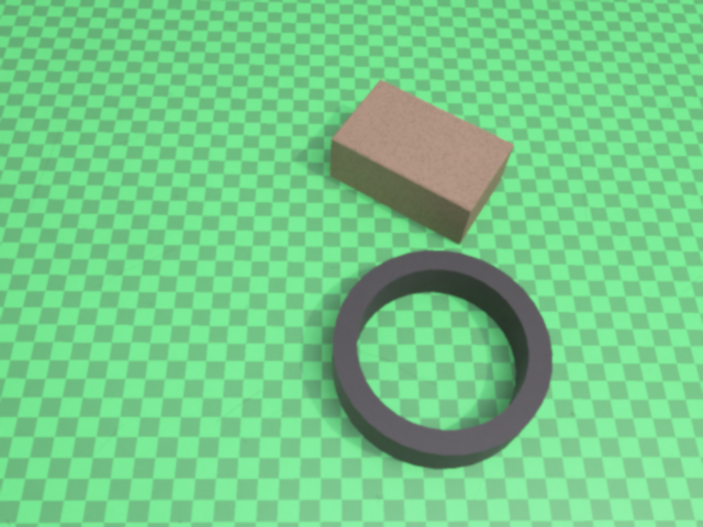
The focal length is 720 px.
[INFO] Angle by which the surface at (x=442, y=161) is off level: 0 degrees
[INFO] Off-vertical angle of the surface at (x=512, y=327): 0 degrees
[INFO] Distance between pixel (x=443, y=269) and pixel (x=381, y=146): 0.071 m
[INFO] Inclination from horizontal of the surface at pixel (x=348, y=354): 0 degrees
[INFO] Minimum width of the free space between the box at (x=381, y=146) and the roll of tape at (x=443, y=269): 0.019 m
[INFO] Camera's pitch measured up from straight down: 29 degrees
